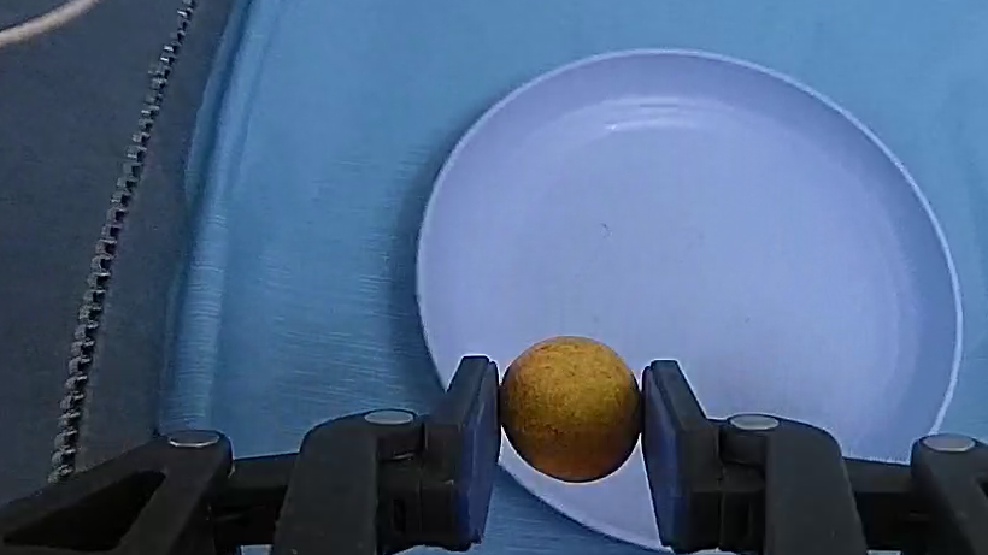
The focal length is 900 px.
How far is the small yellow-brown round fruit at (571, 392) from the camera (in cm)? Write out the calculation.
True size ≈ 2.3 cm
Opposite edges: (571, 337), (571, 482)
Size in pixels = 482 - 337 = 145 px
Depth = focal length · true size / size in pixels = 900 · 2.3 / 145 = 14.3 cm
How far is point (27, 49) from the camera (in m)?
0.21
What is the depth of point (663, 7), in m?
0.41
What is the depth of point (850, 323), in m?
0.32
